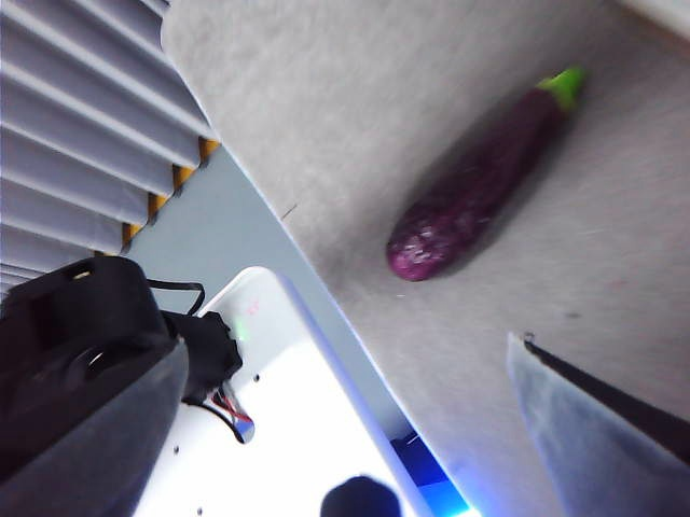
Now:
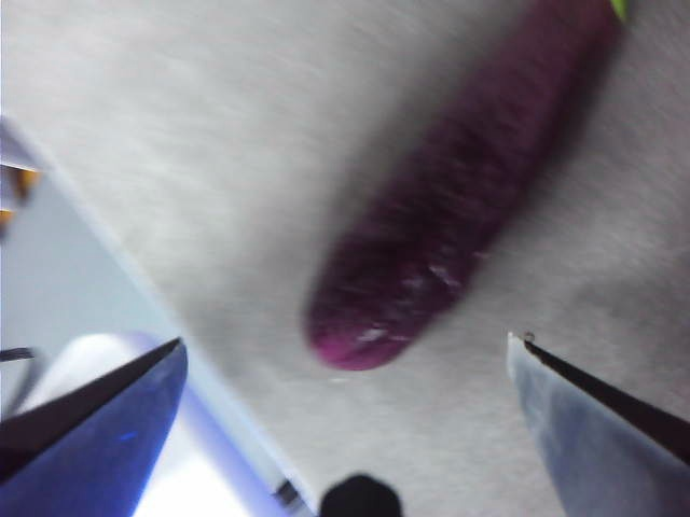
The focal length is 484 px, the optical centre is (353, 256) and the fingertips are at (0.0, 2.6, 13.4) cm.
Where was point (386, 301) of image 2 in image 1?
[432, 236]
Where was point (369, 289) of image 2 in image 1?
[424, 229]
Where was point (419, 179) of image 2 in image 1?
[455, 176]
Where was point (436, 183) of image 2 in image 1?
[462, 178]
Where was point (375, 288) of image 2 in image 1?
[427, 228]
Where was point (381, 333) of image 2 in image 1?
[428, 255]
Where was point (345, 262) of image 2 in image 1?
[412, 214]
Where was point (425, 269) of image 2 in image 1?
[454, 220]
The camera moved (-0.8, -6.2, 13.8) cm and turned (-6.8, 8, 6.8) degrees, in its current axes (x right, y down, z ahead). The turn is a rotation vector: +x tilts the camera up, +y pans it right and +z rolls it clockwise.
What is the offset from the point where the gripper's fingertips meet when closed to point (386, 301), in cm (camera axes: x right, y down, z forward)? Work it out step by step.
Same point in image 1: (432, 236)
Lens distortion: small
Without the rotation = (432, 236) rotated by (6.8, -8, -6.8) degrees = (358, 173)
Disparity in y = 173 − 301 = -128 px
Pixels from centre = 173 − 256 = -83 px
Depth = (focal length × move down − pixels from centre × move ahead) / disparity = (484 × (-6.2) − (-83) × 13.8) / (-128) = (-3000.8 − (-1145.4)) / (-128) = -1855.4 / (-128) = 14.5 cm
Right of the camera = (x − centre x) × depth / focal length = (386 − 353) × 14.5 / 484 = 1.0 cm
Down from the camera = (y − centre y) × depth / focal length = (301 − 256) × 14.5 / 484 = 1.3 cm
From the fingertips = (right, down, depth) − fingertips = (1.0, 1.3, 14.5) − (0.0, 2.6, 13.4) = (1.0, -1.3, 1.1) cm
Between the fingers? maybe
